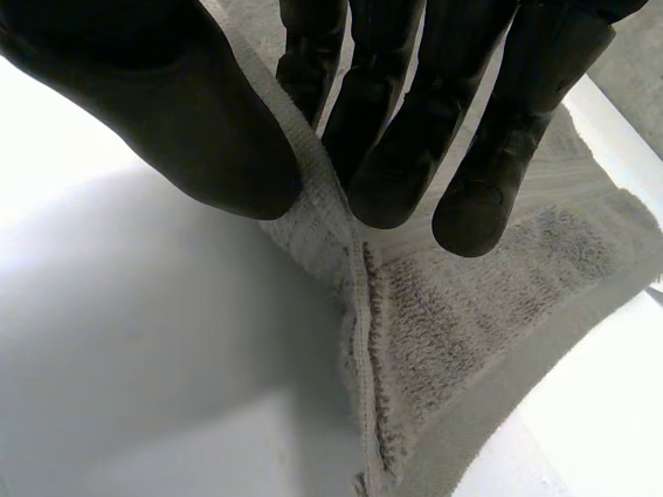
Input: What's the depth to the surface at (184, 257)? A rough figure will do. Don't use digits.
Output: fourteen centimetres
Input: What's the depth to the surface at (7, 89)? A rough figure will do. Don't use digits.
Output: fourteen centimetres
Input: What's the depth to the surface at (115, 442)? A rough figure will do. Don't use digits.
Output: ten centimetres
